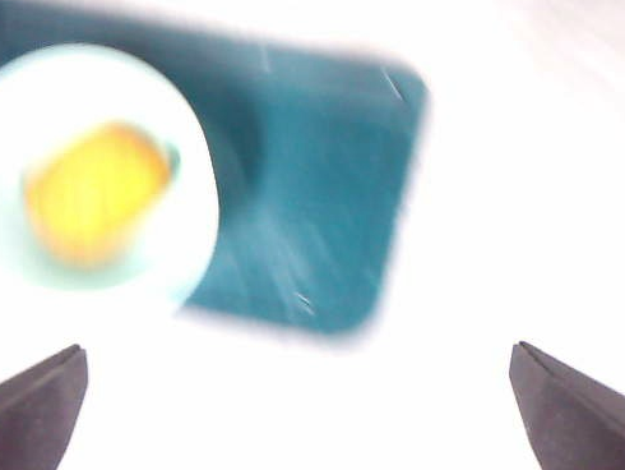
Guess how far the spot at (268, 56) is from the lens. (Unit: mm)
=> roughly 308 millimeters
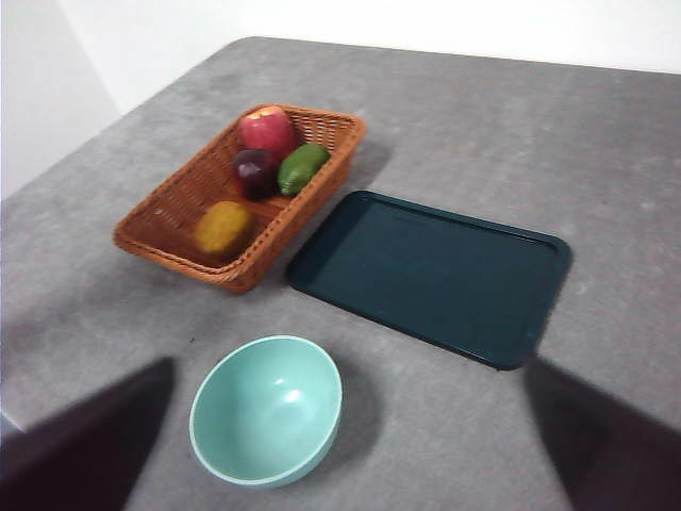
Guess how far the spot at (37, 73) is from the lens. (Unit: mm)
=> roughly 1264 millimeters
